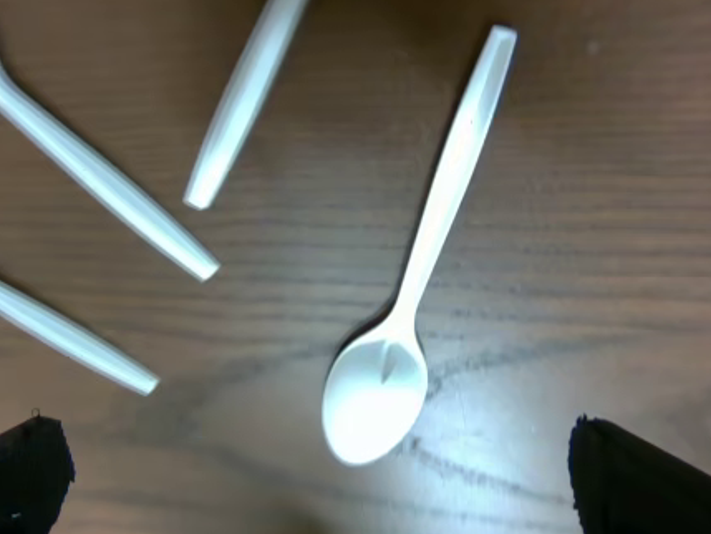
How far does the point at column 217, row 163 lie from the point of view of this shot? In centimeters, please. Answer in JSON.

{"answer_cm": 18.9}

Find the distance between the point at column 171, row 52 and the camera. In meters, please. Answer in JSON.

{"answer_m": 0.179}

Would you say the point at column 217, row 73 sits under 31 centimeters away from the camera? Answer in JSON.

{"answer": true}

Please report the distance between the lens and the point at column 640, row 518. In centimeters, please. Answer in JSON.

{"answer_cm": 8.0}

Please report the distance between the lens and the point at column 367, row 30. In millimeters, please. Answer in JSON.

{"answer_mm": 175}

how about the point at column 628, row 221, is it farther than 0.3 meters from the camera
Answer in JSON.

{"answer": false}

